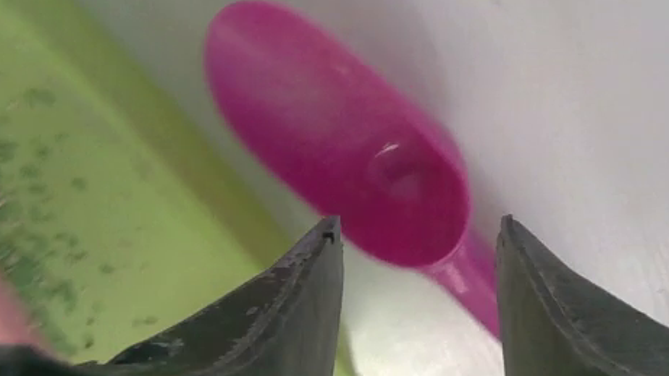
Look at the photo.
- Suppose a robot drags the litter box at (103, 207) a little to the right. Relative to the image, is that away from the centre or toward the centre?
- toward the centre
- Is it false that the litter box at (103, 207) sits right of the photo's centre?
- yes
